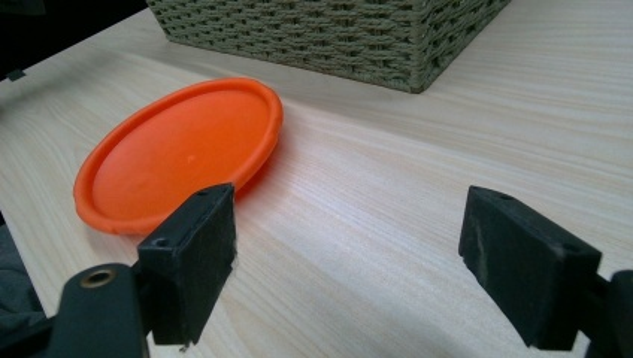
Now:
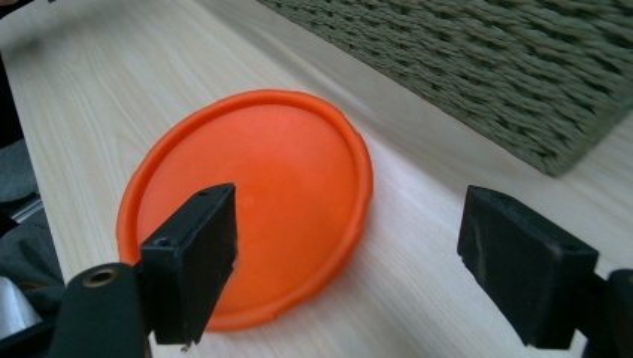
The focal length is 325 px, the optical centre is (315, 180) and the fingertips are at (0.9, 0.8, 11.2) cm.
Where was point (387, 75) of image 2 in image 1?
[296, 66]
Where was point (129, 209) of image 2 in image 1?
[83, 188]
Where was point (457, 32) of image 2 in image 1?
[324, 7]
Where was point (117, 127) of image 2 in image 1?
[74, 144]
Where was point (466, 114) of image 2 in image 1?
[351, 69]
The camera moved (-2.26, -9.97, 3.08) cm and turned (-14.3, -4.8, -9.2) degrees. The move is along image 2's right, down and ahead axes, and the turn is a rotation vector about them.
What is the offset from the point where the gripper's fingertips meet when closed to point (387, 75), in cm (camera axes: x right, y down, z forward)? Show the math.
Same point in image 1: (296, 66)
Lens distortion: small
Corrected for the turn = (296, 66) rotated by (14.3, 4.8, 9.2) degrees = (351, -36)
Shift in y = -36 - 75 = -111 px
Pixels from centre = -36 - 180 = -216 px
Depth = (focal length * move down - pixels from centre * move ahead) / shift = (325 * (-9.97) - (-216) * 3.08) / (-111) = (-3240.25 - (-665.28)) / (-111) = -2574.97 / (-111) = 23.2 cm
Right of the camera = (x - centre x) * depth / focal length = (387 - 315) * 23.2 / 325 = 5.1 cm
Down from the camera = (y - centre y) * depth / focal length = (75 - 180) * 23.2 / 325 = -7.5 cm
Offset = (right, down, depth) - fingertips = (5.1, -7.5, 23.2) - (0.9, 0.8, 11.2) = (4.2, -8.3, 12.0) cm
Between the fingers? no
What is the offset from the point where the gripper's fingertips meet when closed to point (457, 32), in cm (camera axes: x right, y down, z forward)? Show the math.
Same point in image 1: (324, 7)
Lens distortion: small
Corrected for the turn = (324, 7) rotated by (14.3, 4.8, 9.2) degrees = (397, -111)
Shift in y = -111 - 32 = -143 px
Pixels from centre = -111 - 180 = -291 px
Depth = (focal length * move down - pixels from centre * move ahead) / shift = (325 * (-9.97) - (-291) * 3.08) / (-143) = (-3240.25 - (-896.28)) / (-143) = -2343.97 / (-143) = 16.4 cm
Right of the camera = (x - centre x) * depth / focal length = (457 - 315) * 16.4 / 325 = 7.2 cm
Down from the camera = (y - centre y) * depth / focal length = (32 - 180) * 16.4 / 325 = -7.5 cm
Offset = (right, down, depth) - fingertips = (7.2, -7.5, 16.4) - (0.9, 0.8, 11.2) = (6.3, -8.3, 5.2) cm
Between the fingers? no
